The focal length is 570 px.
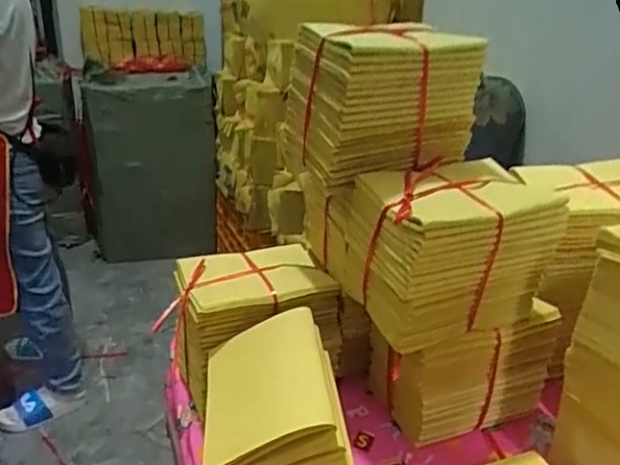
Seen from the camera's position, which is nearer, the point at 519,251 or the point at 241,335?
the point at 519,251

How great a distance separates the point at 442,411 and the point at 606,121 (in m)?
1.651

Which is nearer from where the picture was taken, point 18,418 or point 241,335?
point 241,335

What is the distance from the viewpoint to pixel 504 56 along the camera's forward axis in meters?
1.676

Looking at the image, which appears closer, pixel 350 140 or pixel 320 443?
pixel 320 443

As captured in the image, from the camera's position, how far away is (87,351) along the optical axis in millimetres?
1876

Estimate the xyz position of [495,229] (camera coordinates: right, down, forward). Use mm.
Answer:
(160, -3, 487)

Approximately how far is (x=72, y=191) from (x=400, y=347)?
1.872m

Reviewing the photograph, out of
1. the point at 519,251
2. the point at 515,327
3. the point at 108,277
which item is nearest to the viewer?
the point at 519,251

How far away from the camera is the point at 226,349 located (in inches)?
22.33

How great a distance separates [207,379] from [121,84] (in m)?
2.082

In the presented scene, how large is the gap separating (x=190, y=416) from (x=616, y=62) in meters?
1.733

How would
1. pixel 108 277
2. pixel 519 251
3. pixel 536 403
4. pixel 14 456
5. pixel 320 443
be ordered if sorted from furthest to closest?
pixel 108 277 > pixel 14 456 > pixel 536 403 > pixel 519 251 > pixel 320 443

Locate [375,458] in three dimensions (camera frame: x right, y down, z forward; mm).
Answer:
(65, 222, 557)

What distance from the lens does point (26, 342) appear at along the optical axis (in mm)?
1792

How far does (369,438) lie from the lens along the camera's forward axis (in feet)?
1.933

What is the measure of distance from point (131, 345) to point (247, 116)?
883 millimetres

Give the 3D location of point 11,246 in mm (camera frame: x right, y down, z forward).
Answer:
(-767, 36, 1459)

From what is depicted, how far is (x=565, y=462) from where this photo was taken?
0.528 m

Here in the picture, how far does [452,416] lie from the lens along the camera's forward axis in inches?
23.01

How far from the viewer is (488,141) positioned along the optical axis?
144.5 centimetres

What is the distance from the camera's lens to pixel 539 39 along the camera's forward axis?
1.659 m

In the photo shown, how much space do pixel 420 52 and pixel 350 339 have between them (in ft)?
1.091
